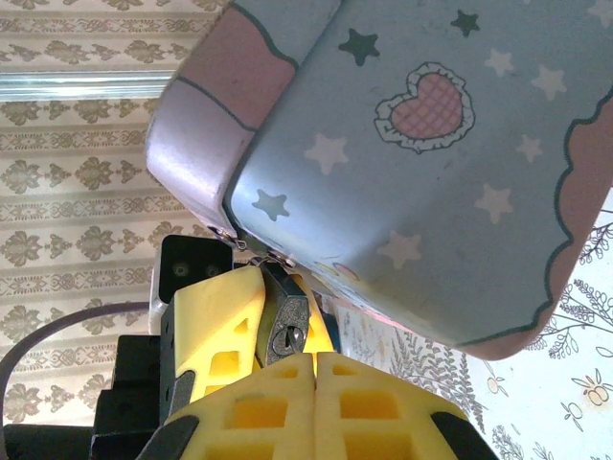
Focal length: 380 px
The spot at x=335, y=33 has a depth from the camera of 80 millimeters.
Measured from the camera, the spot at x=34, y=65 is 708 millimeters away.
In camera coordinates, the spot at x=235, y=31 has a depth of 80 millimeters.
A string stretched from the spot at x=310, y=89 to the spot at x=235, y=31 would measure 21 millimeters.
